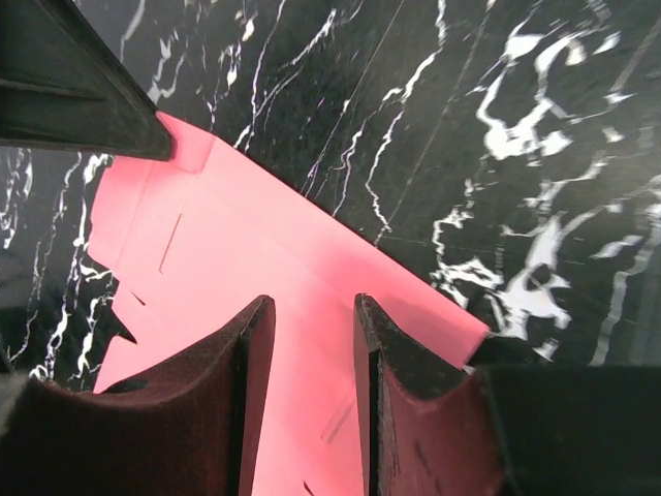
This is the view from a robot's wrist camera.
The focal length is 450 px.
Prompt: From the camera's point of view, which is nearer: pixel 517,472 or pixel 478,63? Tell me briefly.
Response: Pixel 517,472 is closest.

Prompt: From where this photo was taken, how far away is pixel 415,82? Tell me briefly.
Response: I'd say 16.2 cm.

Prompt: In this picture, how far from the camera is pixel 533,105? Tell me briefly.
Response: It's 14.0 cm away.

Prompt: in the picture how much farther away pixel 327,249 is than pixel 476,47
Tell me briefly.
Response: The gap is 3.2 cm.

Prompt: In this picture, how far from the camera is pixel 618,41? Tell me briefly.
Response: I'd say 12.7 cm.

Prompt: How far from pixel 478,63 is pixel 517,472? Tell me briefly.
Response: It comes to 14.5 cm.

